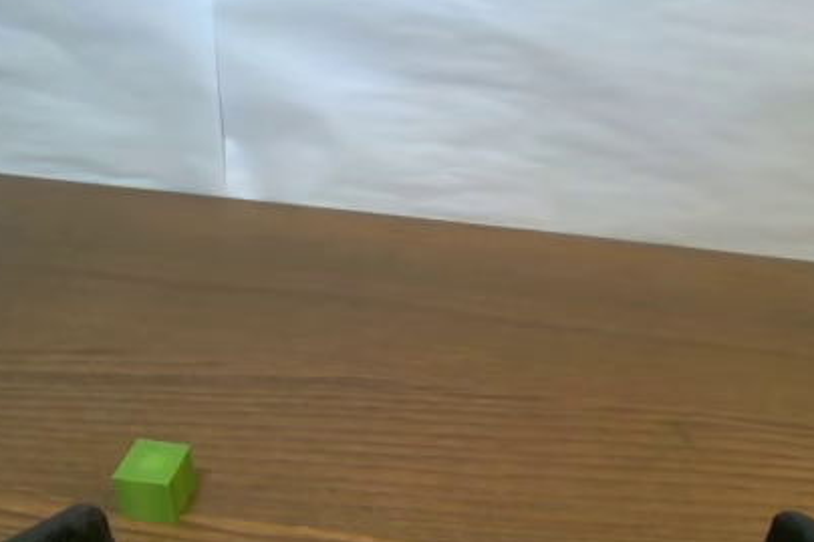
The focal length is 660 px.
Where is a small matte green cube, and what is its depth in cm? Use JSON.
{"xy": [152, 478], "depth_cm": 29.3}
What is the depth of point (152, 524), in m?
0.30
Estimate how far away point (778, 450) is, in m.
0.39
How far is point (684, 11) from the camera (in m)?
0.51
